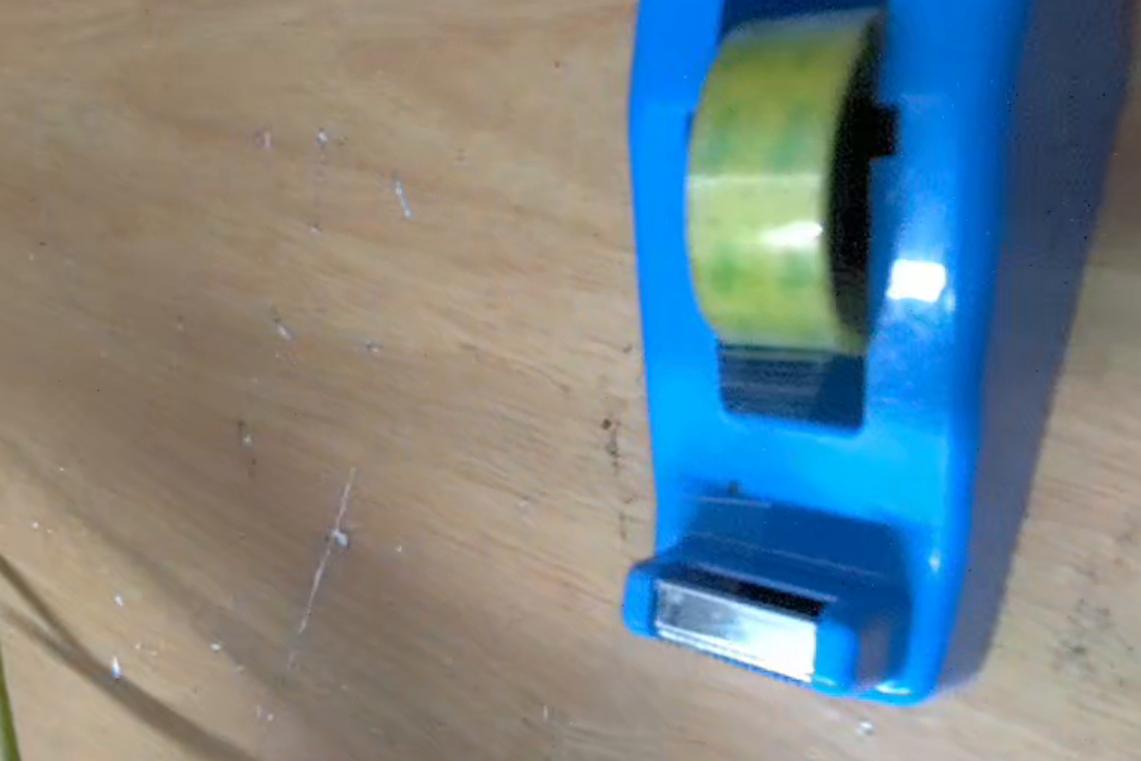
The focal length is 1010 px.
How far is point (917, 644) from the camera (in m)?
0.15
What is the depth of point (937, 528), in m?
0.14
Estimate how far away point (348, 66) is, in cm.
25.0
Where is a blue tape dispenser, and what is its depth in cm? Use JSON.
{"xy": [844, 289], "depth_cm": 12.9}
